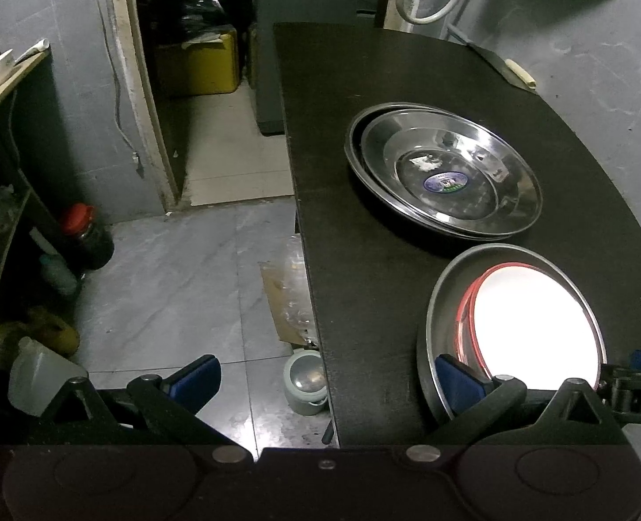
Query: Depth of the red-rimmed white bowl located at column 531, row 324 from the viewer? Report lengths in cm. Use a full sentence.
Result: Looking through the camera, the red-rimmed white bowl located at column 531, row 324 is about 13.4 centimetres away.
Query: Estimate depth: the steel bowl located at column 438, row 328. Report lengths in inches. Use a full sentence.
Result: In camera coordinates, the steel bowl located at column 438, row 328 has a depth of 5.8 inches.
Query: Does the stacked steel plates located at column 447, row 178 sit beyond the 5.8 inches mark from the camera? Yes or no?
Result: yes
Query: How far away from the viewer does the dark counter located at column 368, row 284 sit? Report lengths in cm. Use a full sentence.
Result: In camera coordinates, the dark counter located at column 368, row 284 has a depth of 20.6 centimetres.
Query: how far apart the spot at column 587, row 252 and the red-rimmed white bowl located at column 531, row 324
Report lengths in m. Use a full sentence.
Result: In the real scene, the spot at column 587, row 252 and the red-rimmed white bowl located at column 531, row 324 are separated by 0.206 metres, point to point.
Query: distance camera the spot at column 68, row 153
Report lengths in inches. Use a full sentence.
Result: The spot at column 68, row 153 has a depth from the camera of 30.5 inches.
